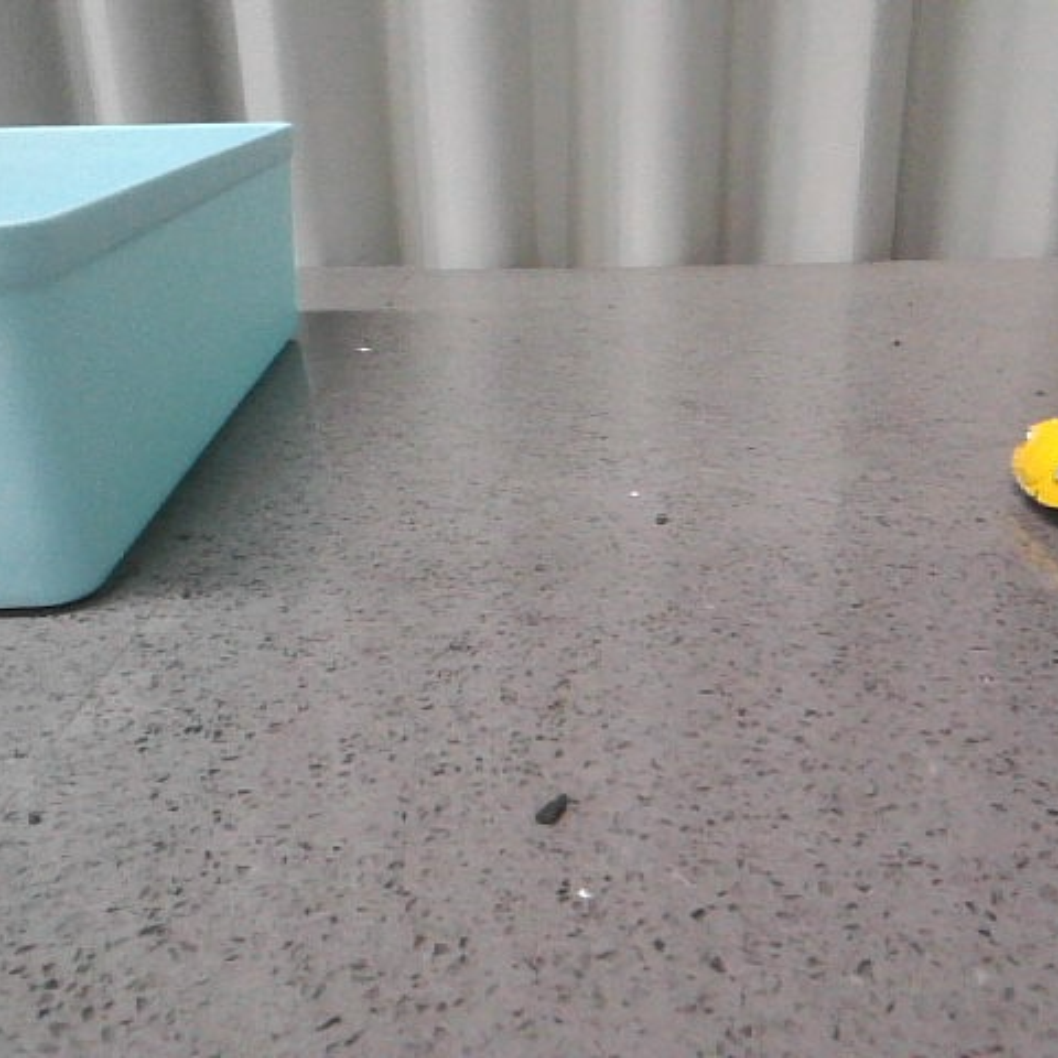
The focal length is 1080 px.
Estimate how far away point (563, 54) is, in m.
0.750
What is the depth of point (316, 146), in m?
0.719
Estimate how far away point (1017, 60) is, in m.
0.698
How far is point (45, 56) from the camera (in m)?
0.758
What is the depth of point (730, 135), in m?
0.775
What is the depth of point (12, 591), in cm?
28.2
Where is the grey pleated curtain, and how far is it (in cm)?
(428, 133), 71.0 cm
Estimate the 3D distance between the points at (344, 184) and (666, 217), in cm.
22.2
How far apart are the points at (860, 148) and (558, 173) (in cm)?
21.1
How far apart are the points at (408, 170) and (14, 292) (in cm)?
56.7
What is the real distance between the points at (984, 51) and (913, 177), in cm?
9.4
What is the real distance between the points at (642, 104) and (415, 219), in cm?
18.8
